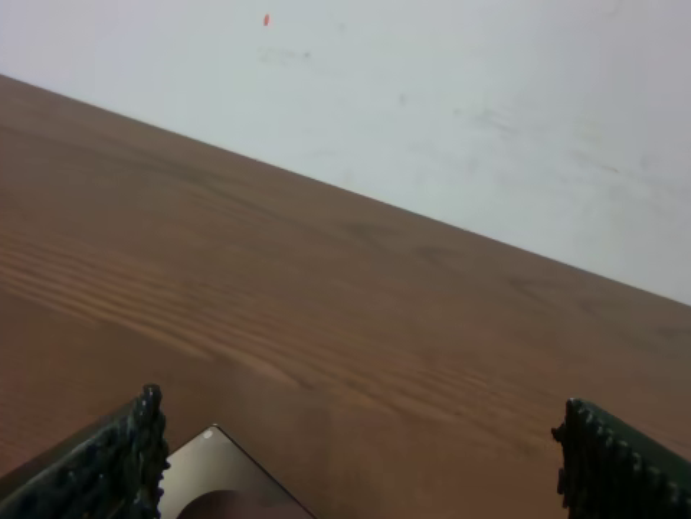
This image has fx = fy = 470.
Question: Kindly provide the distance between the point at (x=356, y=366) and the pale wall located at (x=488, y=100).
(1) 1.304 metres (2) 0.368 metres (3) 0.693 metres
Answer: (2)

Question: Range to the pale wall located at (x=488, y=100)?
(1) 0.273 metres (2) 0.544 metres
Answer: (2)

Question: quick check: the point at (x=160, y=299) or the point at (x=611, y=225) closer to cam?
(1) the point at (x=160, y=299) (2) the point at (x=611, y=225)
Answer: (1)

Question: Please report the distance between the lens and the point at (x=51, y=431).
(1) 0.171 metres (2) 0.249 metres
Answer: (2)

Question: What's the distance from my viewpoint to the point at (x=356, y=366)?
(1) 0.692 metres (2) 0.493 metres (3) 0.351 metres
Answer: (3)

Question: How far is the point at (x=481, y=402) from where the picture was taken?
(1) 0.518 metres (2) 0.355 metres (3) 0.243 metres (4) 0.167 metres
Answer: (2)

